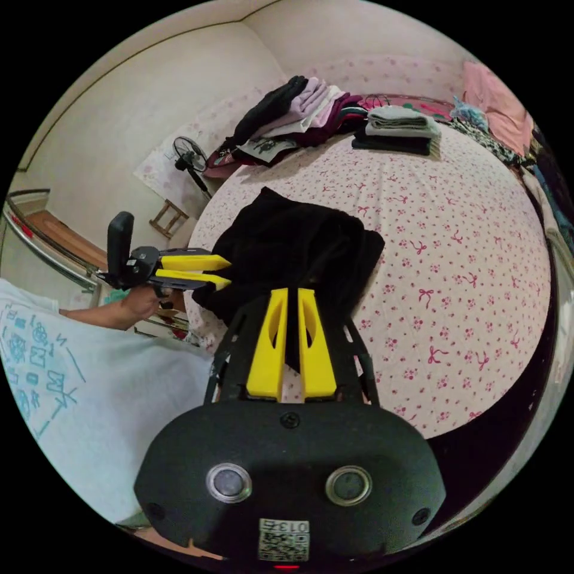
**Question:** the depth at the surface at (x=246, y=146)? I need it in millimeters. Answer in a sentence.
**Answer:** The surface at (x=246, y=146) appears at a camera distance of 584 mm.

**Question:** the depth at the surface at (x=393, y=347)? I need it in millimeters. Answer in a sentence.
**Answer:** The surface at (x=393, y=347) appears at a camera distance of 221 mm.

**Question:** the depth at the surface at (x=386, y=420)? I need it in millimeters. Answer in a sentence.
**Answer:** The surface at (x=386, y=420) appears at a camera distance of 42 mm.

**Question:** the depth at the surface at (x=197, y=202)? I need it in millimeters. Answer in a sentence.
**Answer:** The surface at (x=197, y=202) appears at a camera distance of 1711 mm.

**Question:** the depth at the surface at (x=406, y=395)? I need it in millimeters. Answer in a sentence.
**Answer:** The surface at (x=406, y=395) appears at a camera distance of 183 mm.

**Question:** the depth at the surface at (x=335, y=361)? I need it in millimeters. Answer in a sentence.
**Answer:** The surface at (x=335, y=361) appears at a camera distance of 70 mm.

